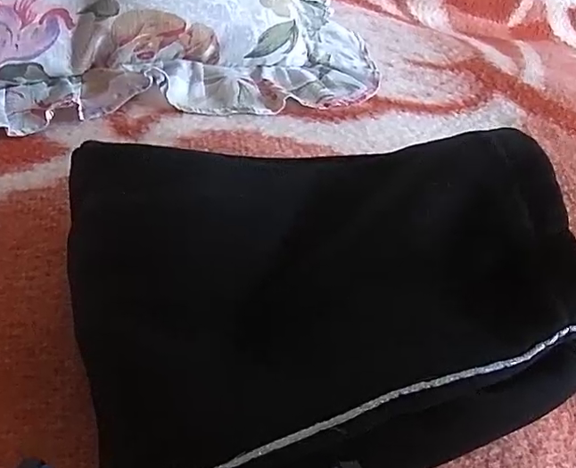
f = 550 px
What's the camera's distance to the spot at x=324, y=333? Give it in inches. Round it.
7

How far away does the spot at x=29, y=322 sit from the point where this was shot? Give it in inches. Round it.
9

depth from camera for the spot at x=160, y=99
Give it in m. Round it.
0.33

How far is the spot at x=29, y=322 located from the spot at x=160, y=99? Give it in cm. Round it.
17

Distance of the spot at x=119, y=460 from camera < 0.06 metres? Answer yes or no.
no

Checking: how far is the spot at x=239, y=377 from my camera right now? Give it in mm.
159

